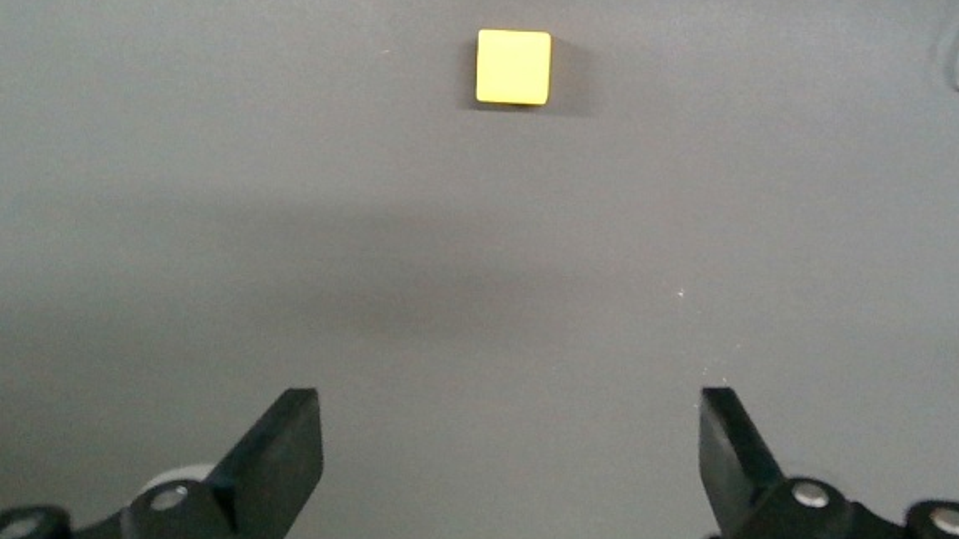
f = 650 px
estimated width of the small bright yellow cube block (centimetres)	5.1
